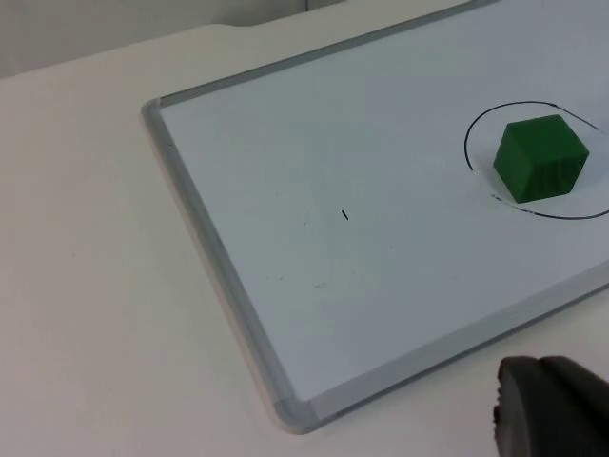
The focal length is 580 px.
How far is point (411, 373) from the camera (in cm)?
41.3
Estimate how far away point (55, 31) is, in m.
0.66
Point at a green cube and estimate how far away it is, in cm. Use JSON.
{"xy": [542, 156], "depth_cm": 48.1}
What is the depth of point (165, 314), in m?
0.46
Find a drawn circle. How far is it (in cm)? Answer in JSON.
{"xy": [500, 199], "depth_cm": 51.6}
